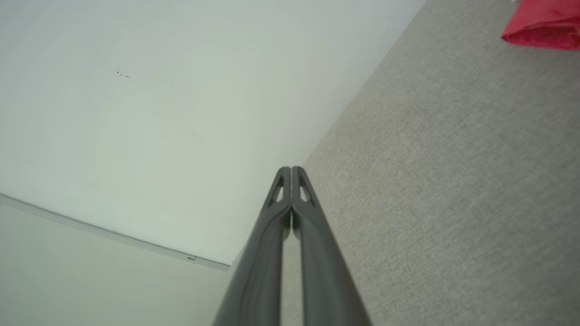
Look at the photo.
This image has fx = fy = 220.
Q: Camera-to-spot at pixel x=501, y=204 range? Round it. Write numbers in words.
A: Thirteen centimetres
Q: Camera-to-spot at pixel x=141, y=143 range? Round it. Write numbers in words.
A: Sixty-nine centimetres
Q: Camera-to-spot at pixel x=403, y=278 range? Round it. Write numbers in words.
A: Seventeen centimetres
